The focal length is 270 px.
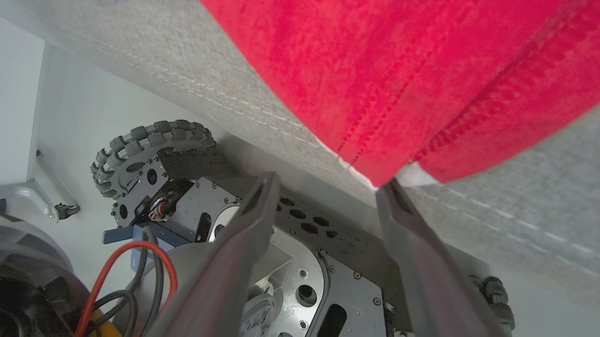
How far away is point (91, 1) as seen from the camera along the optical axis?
0.133 meters

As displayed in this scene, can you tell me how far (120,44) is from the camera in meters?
0.142

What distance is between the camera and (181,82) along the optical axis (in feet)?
0.428

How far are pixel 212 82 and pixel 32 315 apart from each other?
0.218 meters

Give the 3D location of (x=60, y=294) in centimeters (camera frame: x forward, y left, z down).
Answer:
(21.9, 18.8, 9.9)

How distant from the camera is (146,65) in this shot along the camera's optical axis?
0.140 meters

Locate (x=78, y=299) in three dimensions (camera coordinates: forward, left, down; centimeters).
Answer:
(23.2, 18.2, 10.9)

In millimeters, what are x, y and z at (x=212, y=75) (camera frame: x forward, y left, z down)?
(114, 37, -39)

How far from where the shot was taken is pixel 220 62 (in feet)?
0.348

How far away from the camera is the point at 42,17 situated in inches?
7.23

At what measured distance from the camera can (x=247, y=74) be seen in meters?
0.102

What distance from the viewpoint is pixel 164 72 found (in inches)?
5.26

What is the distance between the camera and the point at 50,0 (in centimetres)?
16.0
